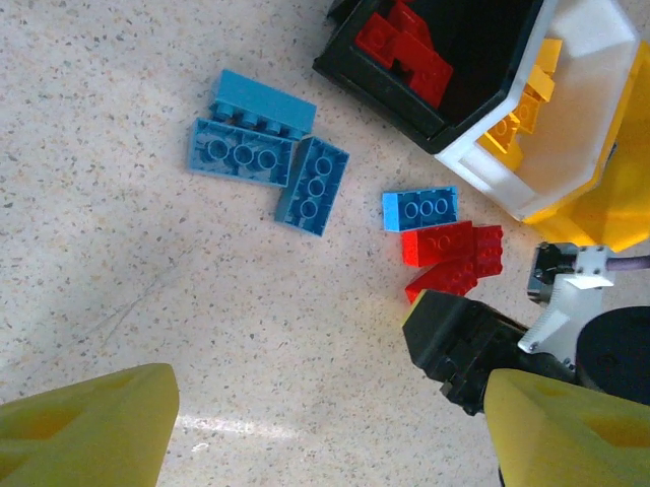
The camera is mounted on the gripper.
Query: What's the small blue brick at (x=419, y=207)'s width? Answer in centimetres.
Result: approximately 3.2 centimetres
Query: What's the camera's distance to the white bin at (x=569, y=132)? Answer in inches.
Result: approximately 14.1 inches
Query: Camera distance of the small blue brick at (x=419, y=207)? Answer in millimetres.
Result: approximately 321 millimetres
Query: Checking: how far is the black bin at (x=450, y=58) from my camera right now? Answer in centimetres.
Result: approximately 32.9 centimetres
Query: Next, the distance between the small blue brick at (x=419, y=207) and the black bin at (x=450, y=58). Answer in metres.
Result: approximately 0.130 metres
